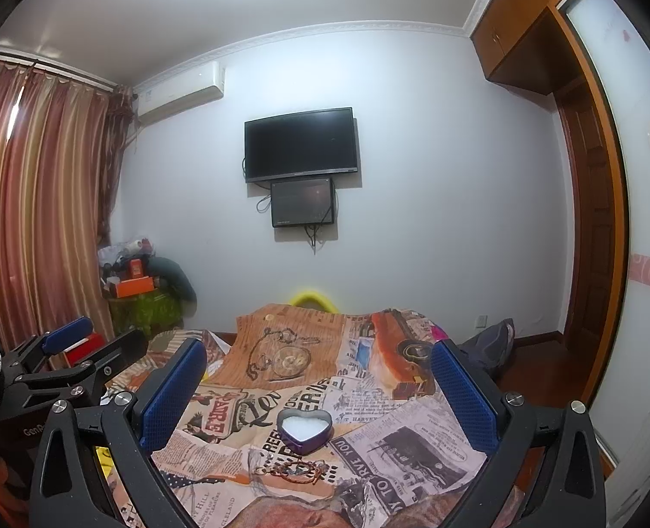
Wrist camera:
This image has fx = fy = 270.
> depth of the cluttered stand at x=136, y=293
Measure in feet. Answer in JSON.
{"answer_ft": 4.6}
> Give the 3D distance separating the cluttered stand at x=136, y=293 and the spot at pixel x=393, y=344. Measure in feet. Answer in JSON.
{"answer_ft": 5.1}
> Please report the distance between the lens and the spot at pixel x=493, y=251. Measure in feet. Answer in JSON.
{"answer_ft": 5.1}
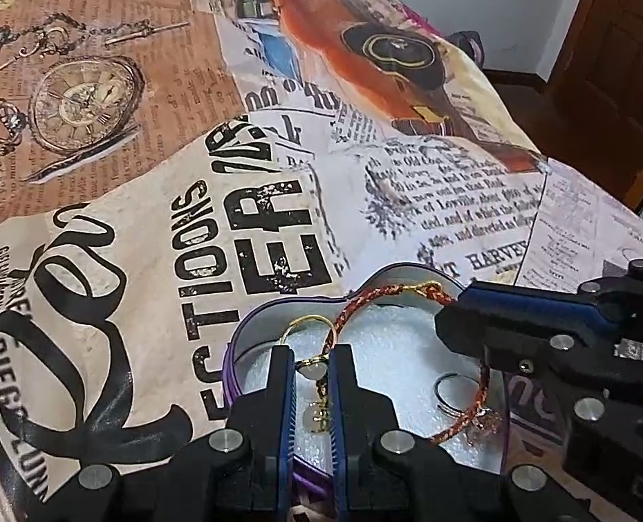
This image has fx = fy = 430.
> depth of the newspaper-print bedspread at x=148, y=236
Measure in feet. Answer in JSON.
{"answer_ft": 0.7}
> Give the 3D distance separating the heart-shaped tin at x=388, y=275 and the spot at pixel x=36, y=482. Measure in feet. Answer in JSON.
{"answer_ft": 0.6}
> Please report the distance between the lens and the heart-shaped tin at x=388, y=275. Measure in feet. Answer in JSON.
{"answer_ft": 0.5}
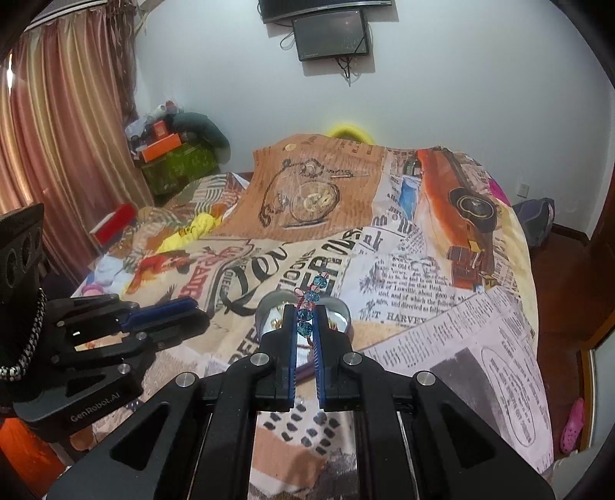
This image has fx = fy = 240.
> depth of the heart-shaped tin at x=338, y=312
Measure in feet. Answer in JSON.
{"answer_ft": 0.8}
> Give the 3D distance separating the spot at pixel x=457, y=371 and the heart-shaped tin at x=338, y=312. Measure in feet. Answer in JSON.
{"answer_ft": 0.5}
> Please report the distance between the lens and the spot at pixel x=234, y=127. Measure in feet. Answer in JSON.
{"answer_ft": 4.9}
